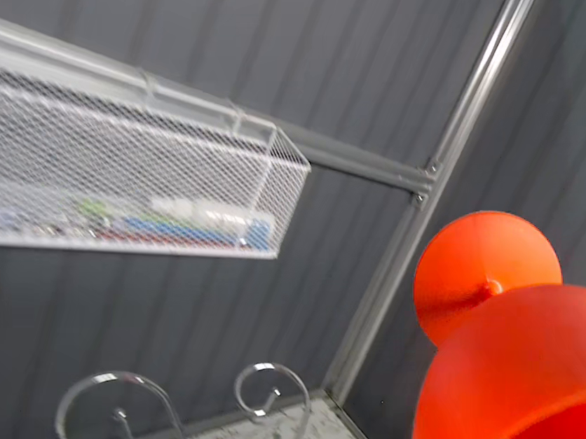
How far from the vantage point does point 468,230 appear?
0.180 meters

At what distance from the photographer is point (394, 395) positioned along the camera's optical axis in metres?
0.899

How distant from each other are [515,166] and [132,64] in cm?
57.5

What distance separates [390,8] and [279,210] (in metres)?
0.317

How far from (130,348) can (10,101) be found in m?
0.393

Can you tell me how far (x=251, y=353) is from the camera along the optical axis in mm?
826

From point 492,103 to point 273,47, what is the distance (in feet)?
1.411

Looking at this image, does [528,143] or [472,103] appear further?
[472,103]

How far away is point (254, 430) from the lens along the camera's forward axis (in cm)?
81.5

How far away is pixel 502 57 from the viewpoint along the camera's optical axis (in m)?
0.772

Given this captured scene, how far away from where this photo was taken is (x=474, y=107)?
0.803 metres

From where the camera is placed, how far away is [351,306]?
0.929m

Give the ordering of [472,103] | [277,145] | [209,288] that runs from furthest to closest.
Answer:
[472,103], [209,288], [277,145]

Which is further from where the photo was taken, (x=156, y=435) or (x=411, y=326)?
(x=411, y=326)

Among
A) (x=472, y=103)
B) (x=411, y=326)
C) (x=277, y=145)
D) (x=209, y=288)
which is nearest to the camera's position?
(x=277, y=145)

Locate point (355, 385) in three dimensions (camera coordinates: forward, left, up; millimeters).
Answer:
(980, -137, -327)

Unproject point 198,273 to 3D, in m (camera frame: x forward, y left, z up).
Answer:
(0.685, 0.115, -0.069)

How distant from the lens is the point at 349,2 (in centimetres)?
60.2

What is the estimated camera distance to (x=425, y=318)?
186 mm

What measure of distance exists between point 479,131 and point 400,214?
207mm

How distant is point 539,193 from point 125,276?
606mm

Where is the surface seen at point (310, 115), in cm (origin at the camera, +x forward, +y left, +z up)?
(65.7, -3.0, 13.0)
